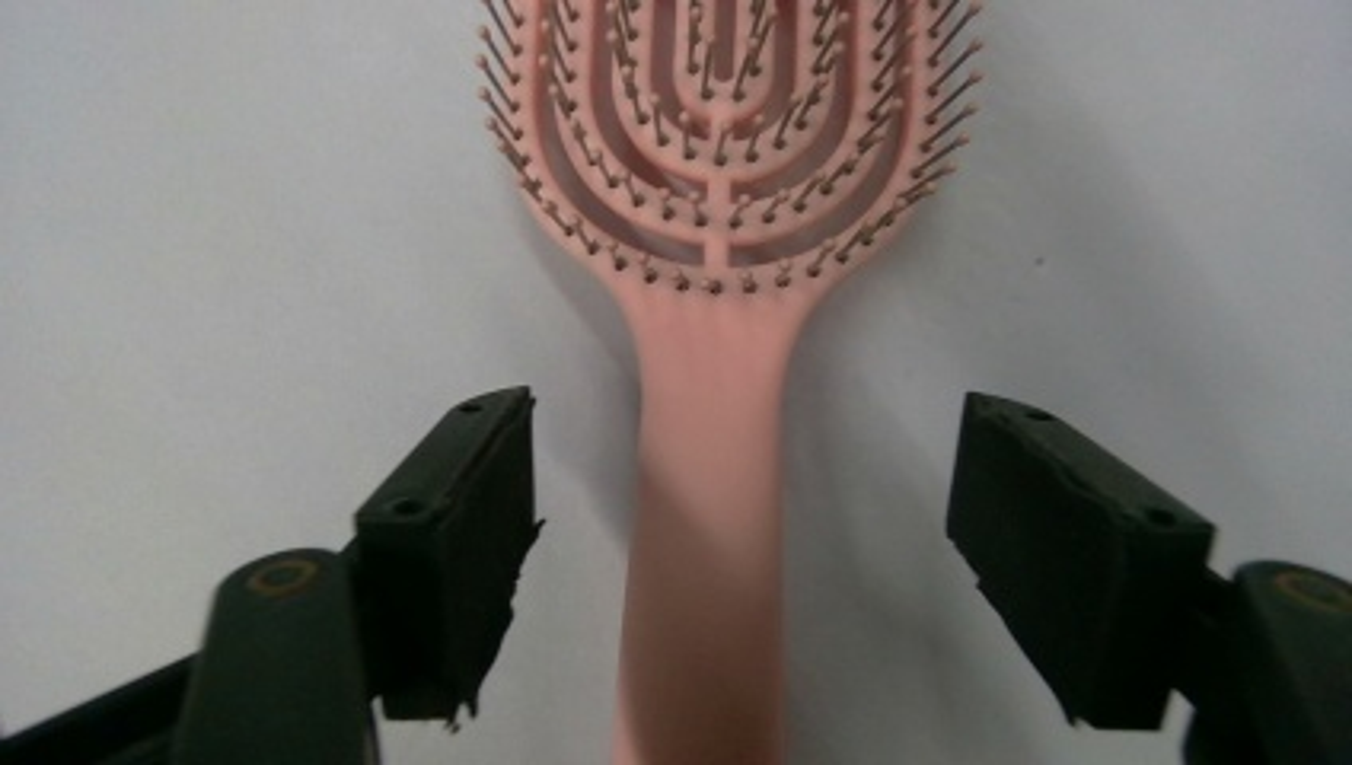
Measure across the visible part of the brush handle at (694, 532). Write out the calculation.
Real size ≈ 2.1 cm
Opposite edges: (632, 530), (778, 535)
Size in pixels = √((778 − 632)² + (535 − 530)²) = 146 px
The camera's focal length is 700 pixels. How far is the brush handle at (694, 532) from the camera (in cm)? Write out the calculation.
Depth = focal length × real size / size in pixels = 700 × 2.1 / 146 = 10.1 cm
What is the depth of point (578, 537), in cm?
12.2
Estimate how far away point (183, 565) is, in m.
0.12
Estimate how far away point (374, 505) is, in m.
0.07
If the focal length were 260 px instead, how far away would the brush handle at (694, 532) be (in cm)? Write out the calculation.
Depth = focal length × real size / size in pixels = 260 × 2.1 / 146 = 3.7 cm
